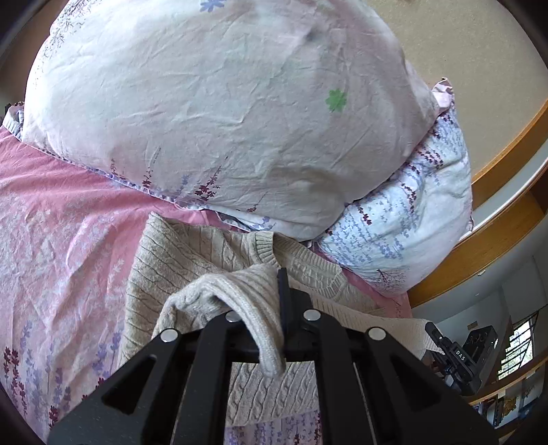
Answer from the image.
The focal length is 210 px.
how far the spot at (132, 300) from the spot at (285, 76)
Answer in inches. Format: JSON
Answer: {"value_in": 9.0}
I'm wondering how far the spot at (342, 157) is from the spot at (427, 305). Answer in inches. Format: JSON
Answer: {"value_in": 77.2}
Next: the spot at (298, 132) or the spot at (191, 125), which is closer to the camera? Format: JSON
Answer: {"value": "spot at (191, 125)"}
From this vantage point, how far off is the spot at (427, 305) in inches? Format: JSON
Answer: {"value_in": 55.5}
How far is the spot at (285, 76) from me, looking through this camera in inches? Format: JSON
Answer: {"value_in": 5.3}
